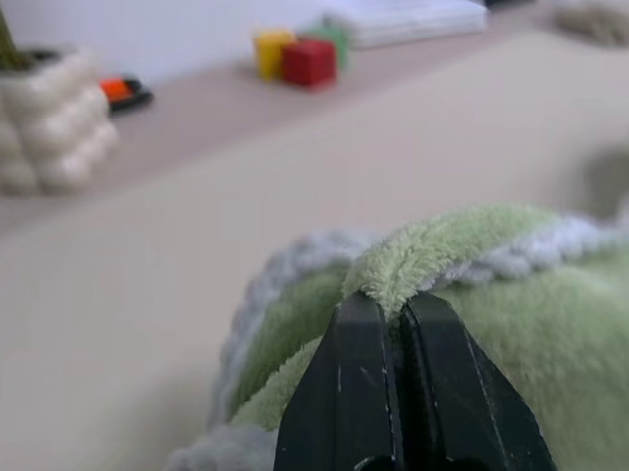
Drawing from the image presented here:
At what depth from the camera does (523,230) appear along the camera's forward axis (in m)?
0.10

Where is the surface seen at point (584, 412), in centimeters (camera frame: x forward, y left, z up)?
(9.1, -5.2, -3.4)

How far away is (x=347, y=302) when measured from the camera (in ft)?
0.28

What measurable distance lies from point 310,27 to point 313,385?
64.5 cm

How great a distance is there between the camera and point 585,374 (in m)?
0.09

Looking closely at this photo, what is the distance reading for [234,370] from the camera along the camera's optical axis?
0.379 ft

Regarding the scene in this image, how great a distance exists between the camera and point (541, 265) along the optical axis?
0.328ft

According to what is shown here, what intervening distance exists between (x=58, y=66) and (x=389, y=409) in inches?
14.70

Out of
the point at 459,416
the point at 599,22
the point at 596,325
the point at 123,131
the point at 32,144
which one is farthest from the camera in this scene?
the point at 599,22

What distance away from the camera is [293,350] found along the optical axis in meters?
0.11

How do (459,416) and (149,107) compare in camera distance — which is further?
(149,107)

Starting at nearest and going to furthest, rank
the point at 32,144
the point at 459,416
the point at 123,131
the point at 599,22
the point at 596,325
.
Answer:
1. the point at 459,416
2. the point at 596,325
3. the point at 32,144
4. the point at 123,131
5. the point at 599,22

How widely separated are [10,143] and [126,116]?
5.59 inches

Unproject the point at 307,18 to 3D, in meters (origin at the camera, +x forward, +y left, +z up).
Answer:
(0.638, 0.008, 0.273)

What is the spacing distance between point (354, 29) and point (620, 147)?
0.35 meters

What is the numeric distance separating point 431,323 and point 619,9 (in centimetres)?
65.2

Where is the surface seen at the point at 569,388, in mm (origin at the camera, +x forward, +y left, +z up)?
(91, -49, -29)

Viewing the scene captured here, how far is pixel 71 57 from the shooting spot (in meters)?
0.37

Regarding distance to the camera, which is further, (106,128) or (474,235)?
(106,128)

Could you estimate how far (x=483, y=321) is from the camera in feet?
0.32

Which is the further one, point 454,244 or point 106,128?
point 106,128

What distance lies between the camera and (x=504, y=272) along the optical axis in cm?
9.7
